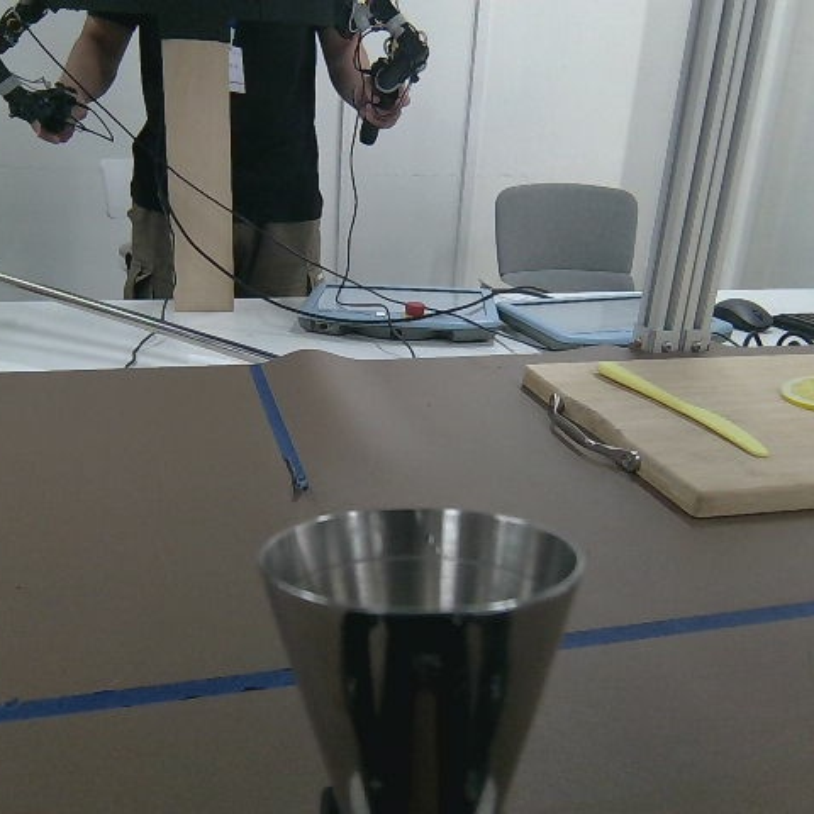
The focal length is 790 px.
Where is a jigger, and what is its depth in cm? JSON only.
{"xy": [419, 653], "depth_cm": 16.5}
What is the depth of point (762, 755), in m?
0.283
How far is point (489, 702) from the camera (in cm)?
17.0
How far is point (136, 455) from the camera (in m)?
0.500
